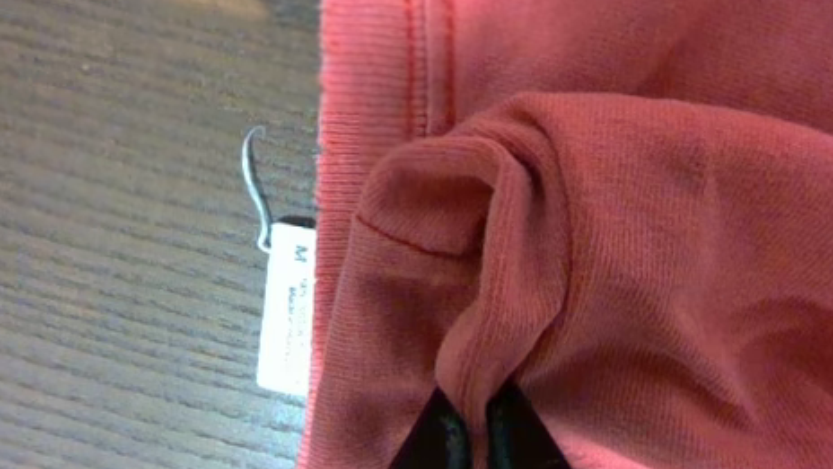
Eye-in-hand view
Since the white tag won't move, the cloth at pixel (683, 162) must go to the left in the image to meet it.
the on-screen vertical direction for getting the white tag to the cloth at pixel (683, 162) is up
